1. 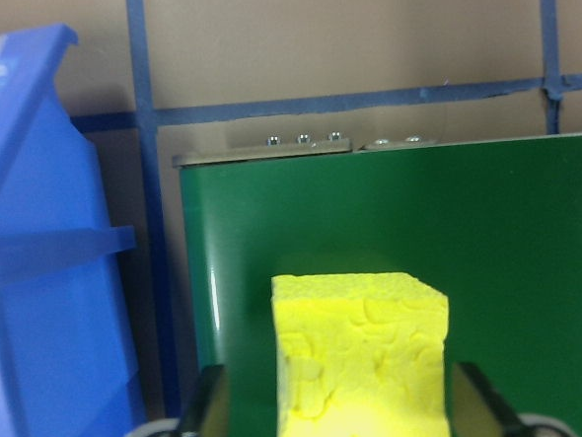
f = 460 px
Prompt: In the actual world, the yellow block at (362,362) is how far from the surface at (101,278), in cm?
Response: 15.2

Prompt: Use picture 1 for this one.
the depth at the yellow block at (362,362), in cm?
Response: 14.8

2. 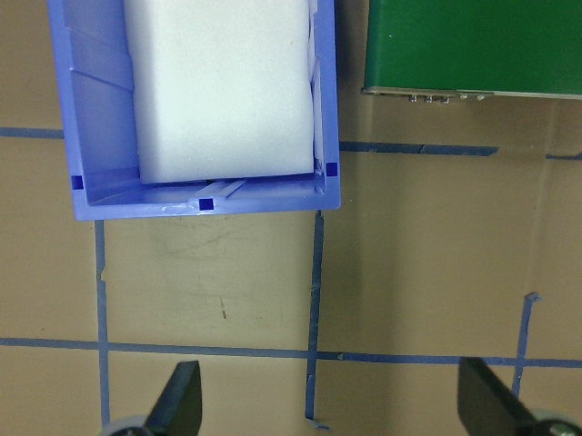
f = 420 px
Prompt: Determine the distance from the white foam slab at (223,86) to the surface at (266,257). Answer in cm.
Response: 18.6

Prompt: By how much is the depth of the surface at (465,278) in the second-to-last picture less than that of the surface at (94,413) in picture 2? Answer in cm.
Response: 29.9

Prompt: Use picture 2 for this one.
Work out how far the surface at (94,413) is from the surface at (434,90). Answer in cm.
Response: 52.0

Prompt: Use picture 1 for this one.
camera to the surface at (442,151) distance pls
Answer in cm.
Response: 20.4

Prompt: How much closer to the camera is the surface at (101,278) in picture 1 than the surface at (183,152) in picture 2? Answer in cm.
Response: 17.4

